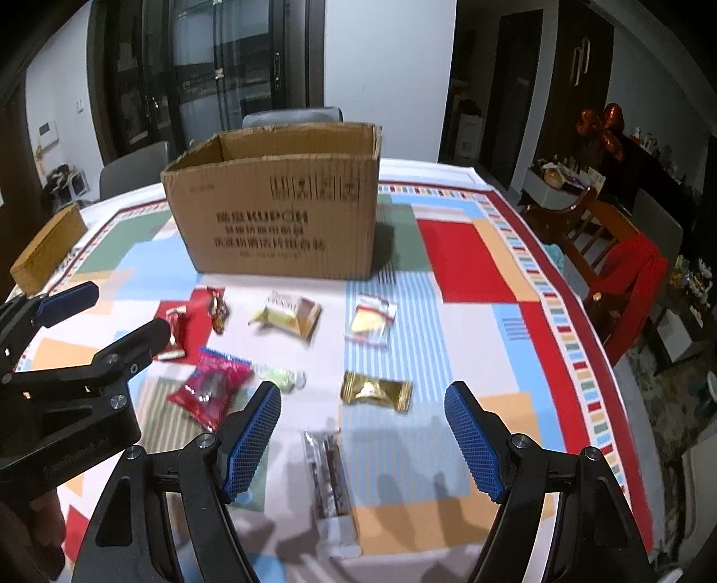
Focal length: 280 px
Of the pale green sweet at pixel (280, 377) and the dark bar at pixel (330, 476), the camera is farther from the pale green sweet.
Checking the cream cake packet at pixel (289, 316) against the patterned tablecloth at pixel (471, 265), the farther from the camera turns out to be the patterned tablecloth.
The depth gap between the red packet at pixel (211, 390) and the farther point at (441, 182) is 35.1 cm.
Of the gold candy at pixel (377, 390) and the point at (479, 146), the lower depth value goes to the gold candy at pixel (377, 390).
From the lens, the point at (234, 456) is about 7.0 cm away.
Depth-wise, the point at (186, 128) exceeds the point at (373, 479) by 96.2 cm.
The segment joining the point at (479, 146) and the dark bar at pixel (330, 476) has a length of 376.4 cm.
